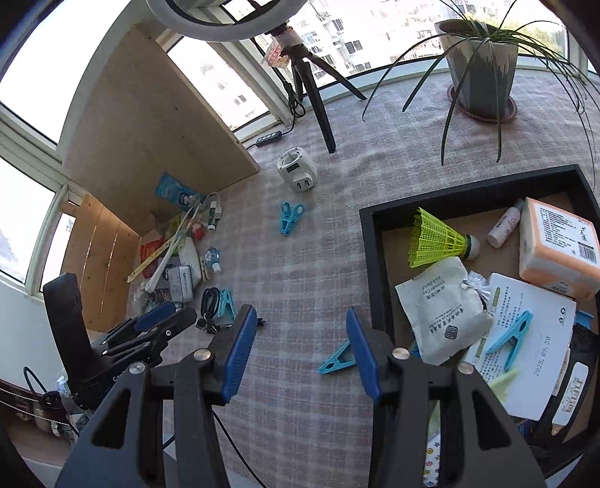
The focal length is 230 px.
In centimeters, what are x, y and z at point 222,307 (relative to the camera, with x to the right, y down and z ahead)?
(-11.2, 8.0, 31.0)

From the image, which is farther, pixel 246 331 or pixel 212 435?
pixel 246 331

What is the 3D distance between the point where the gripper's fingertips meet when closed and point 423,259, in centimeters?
12.4

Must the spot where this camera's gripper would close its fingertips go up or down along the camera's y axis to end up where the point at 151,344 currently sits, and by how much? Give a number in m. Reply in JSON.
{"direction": "down", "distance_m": 0.037}

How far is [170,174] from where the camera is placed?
438 mm

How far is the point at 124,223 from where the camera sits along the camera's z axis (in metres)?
0.59

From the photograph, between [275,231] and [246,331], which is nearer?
[246,331]

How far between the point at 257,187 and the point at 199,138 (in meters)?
0.15

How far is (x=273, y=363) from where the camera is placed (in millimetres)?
256

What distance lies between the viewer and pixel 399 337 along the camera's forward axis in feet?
0.65

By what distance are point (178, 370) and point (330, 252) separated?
0.748 feet

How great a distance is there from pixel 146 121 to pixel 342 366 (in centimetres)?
51.8

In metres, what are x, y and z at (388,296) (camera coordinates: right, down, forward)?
(0.083, 0.043, 0.205)

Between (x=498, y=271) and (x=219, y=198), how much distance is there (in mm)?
468

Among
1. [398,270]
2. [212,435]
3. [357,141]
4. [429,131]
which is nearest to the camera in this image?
[212,435]

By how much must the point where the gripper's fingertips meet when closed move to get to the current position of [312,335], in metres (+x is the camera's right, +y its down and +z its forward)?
(0.011, 0.058, 0.117)

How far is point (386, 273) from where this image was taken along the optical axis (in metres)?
0.22

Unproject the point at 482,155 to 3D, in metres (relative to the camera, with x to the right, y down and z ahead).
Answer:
(0.231, -0.122, 0.209)

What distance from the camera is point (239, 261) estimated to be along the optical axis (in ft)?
1.13

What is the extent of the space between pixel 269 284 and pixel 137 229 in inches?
23.28

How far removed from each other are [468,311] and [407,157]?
212mm

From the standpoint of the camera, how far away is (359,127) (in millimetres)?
325

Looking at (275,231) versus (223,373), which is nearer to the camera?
(223,373)

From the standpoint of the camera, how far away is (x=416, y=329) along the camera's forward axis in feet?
0.59

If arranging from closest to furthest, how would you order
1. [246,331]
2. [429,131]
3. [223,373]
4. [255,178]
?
1. [223,373]
2. [246,331]
3. [429,131]
4. [255,178]

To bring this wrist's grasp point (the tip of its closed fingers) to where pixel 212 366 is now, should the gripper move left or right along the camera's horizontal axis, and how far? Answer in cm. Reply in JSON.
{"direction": "left", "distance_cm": 3.2}

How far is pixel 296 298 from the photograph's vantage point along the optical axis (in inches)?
10.78
